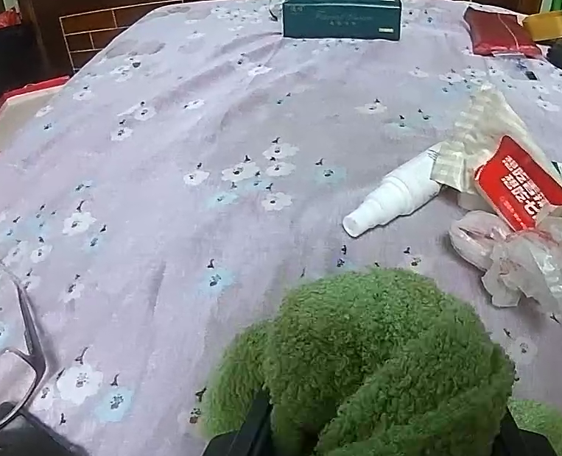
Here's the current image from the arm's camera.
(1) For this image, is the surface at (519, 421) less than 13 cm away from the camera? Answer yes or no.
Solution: Yes.
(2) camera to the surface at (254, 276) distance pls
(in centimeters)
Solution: Approximately 27.1 cm.
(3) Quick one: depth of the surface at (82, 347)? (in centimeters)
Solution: Approximately 24.6 cm.
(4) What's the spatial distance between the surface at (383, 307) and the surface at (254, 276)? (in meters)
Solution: Approximately 0.177 m.
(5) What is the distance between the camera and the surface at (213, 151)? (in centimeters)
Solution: Approximately 36.9 cm.
